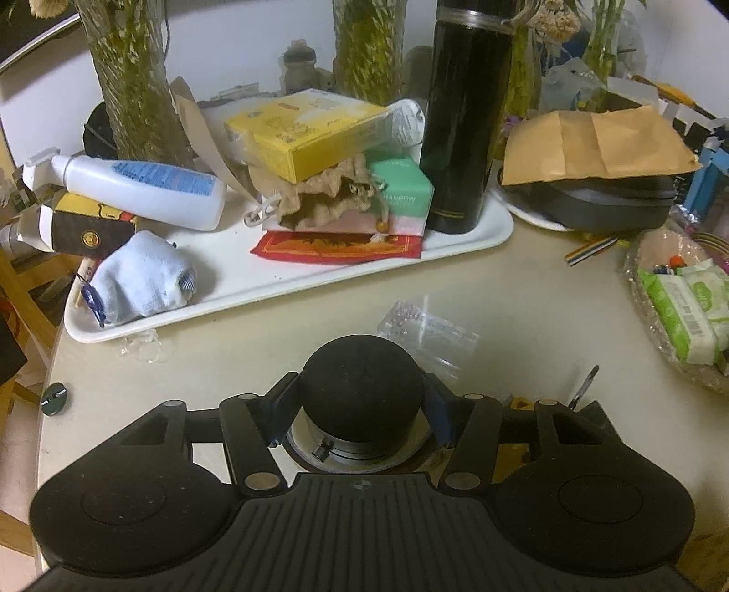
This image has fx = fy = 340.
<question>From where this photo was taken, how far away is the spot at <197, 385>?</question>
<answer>Roughly 19.8 cm</answer>
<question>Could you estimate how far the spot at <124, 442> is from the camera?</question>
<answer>Roughly 6.8 cm</answer>
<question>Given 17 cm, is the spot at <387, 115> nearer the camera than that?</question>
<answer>No</answer>
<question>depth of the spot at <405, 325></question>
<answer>Roughly 23.3 cm</answer>
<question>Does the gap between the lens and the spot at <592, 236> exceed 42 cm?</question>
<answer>No</answer>
